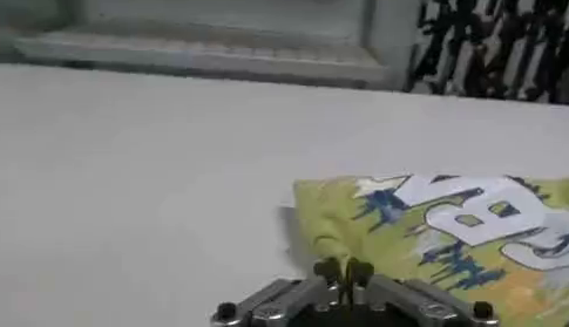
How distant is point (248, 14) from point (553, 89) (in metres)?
1.093

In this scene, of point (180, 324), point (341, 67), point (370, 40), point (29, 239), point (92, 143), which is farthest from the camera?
point (370, 40)

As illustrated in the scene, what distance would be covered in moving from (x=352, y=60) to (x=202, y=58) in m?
0.406

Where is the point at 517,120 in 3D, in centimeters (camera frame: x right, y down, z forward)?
(33.2, -6.2, 52.2)

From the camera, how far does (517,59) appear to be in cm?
117.7

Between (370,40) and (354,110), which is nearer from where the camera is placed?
(354,110)

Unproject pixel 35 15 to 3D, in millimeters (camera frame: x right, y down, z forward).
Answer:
(-645, -385, 1078)

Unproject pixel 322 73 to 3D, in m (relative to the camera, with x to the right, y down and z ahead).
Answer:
(0.099, -0.233, 1.004)

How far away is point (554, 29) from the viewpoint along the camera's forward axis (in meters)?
1.172

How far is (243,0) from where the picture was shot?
4.206 ft

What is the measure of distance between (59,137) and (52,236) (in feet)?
0.507

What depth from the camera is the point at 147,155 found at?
0.354m

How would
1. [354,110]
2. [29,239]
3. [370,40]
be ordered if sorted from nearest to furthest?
[29,239] → [354,110] → [370,40]

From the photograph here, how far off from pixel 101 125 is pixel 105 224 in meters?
0.174

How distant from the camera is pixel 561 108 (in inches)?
23.33

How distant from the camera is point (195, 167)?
0.340 meters

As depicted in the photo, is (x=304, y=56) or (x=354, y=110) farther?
(x=304, y=56)

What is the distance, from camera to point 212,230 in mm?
263

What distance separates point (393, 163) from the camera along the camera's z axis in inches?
14.72

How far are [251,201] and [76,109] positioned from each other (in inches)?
10.05

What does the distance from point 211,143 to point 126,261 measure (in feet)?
0.570

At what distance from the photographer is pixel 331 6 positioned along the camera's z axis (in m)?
1.294

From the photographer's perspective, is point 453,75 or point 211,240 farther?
point 453,75
